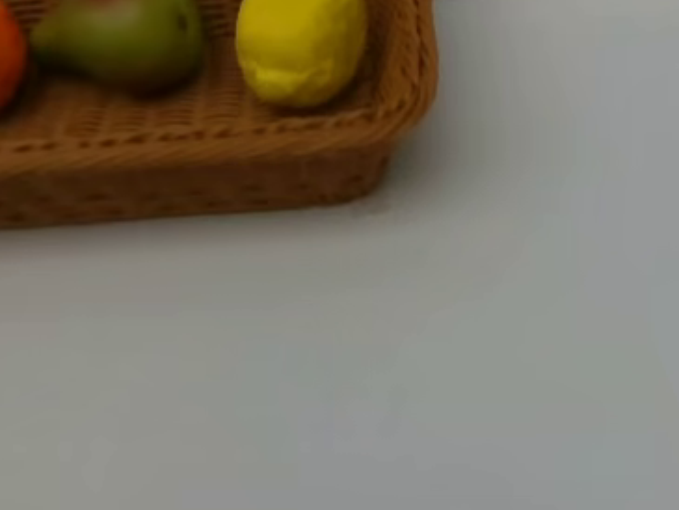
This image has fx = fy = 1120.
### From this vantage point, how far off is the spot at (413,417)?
I'd estimate 459 millimeters.

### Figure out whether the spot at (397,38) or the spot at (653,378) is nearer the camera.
Should be the spot at (653,378).

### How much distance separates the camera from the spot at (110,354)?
Maybe 506 millimeters.

